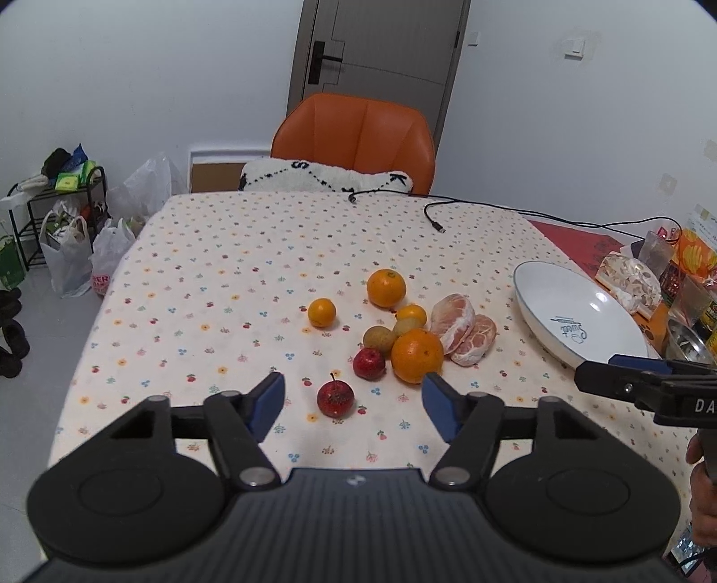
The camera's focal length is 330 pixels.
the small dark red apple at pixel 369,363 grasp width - 2.5 cm.
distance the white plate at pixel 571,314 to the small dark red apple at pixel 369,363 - 30.6 cm.
